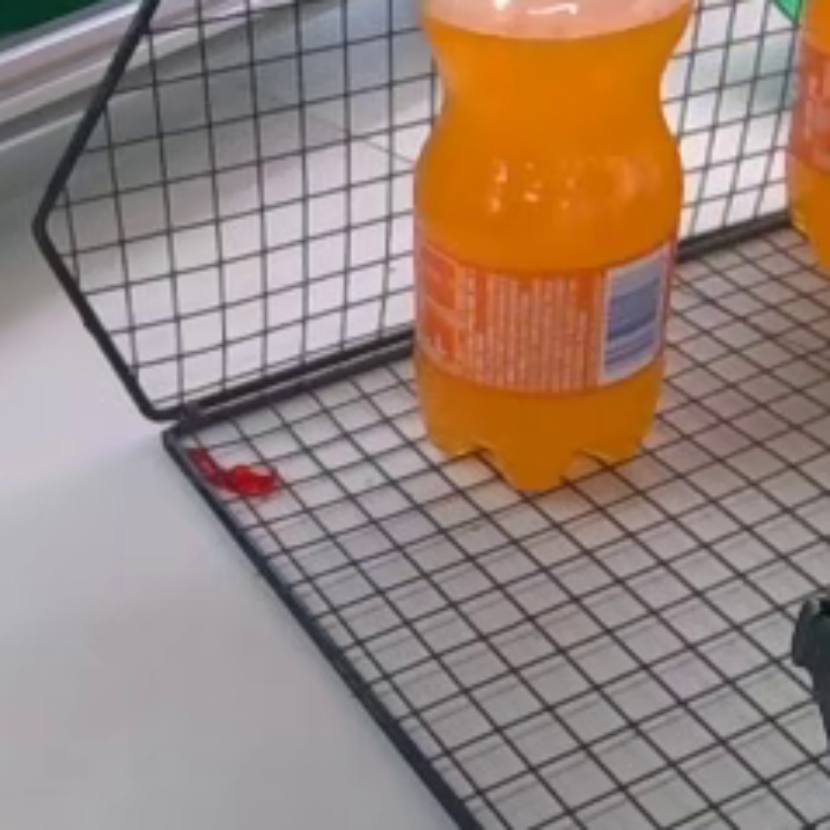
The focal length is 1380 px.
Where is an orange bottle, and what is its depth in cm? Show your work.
Pixel: (550, 130)
Opposite edges: (431, 123), (667, 131)
Apparent size = √((667 − 431)² + (131 − 123)²) = 236 px
Physical size ≈ 5.1 cm
Depth = focal length × physical size / apparent size = 1380 × 5.1 / 236 = 29.8 cm
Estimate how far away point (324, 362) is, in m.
0.402
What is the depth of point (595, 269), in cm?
30.6
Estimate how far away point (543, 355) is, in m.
0.320
